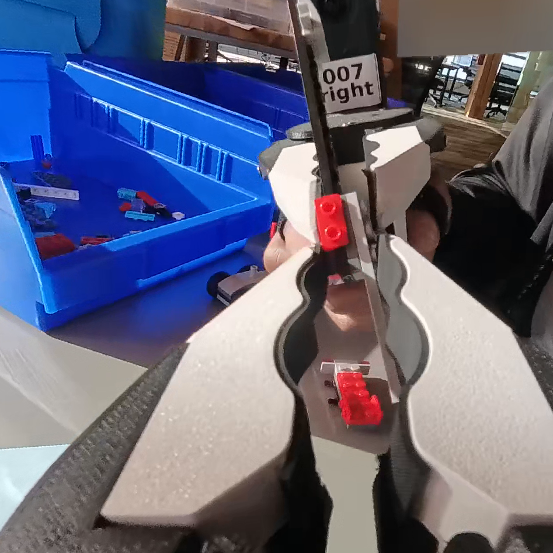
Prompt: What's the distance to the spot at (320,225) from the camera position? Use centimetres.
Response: 13.6cm

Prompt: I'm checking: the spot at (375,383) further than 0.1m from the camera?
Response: yes

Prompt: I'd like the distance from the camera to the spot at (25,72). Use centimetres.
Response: 51.1cm

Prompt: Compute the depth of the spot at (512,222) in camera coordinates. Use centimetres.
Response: 35.7cm

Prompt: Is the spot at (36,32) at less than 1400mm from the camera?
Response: yes

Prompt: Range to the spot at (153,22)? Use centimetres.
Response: 68.4cm

